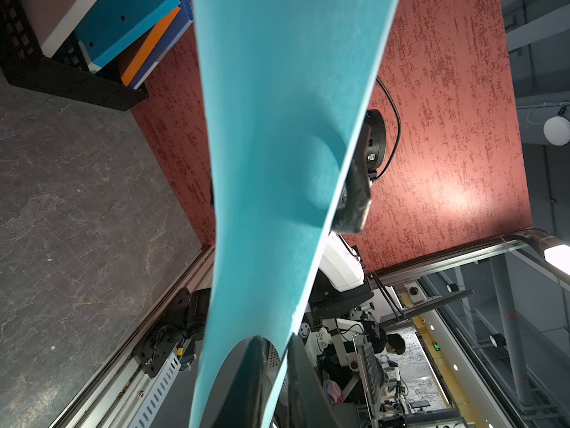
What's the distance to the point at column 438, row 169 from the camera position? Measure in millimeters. The camera is 688 millimeters from the point at column 438, row 169.
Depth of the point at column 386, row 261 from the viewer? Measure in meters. Somewhere near 0.792 meters.
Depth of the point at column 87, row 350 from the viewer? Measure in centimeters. Its depth is about 38.6 centimeters.
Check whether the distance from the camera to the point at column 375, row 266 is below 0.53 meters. No
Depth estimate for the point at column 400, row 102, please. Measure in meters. Looks like 0.643 meters.
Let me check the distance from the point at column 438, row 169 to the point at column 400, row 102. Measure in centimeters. Approximately 20.7 centimeters.
